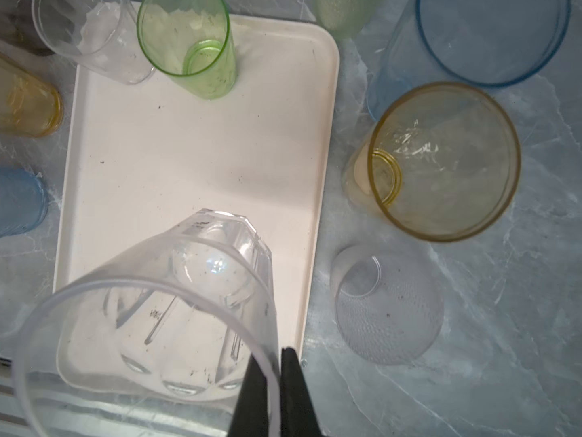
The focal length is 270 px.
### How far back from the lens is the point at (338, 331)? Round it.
30 centimetres

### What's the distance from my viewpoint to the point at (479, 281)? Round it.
30 centimetres

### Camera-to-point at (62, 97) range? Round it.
28 centimetres

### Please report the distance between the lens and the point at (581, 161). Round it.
29 centimetres

